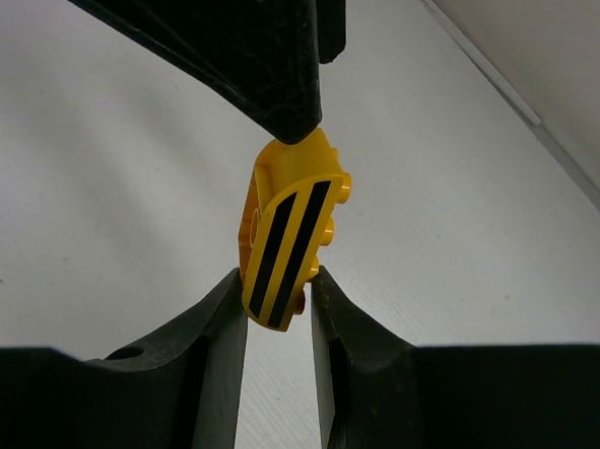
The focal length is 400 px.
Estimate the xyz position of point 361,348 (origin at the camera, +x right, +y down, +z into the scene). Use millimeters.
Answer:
(12, 23, 75)

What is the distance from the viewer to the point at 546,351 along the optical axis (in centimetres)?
3.4

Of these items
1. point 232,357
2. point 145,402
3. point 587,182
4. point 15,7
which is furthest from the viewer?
point 587,182

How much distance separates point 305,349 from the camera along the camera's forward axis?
1.098 feet

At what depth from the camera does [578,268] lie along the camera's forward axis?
1.295ft

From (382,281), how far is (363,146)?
0.419 feet

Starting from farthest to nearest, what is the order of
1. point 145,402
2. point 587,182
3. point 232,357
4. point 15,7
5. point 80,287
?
point 587,182, point 15,7, point 80,287, point 232,357, point 145,402

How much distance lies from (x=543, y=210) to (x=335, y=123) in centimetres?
22.7

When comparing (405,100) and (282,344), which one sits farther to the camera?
(405,100)

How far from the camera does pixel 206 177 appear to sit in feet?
1.150

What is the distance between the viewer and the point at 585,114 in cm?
40.9

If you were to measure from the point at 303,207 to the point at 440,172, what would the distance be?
314 millimetres

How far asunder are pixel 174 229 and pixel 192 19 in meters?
0.265

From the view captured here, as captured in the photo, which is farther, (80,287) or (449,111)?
(449,111)

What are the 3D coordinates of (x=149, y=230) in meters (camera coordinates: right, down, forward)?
(-0.126, 0.005, 0.333)

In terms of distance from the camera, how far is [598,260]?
0.400 metres

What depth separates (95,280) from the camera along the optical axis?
0.318 metres

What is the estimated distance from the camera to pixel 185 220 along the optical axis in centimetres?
34.0

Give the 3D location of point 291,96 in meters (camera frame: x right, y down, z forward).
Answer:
(-0.002, -0.033, 0.103)

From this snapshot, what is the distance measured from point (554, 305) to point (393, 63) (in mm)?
285

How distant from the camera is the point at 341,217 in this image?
364 millimetres

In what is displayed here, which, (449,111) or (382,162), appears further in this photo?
(449,111)

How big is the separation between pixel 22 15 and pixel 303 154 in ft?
1.261
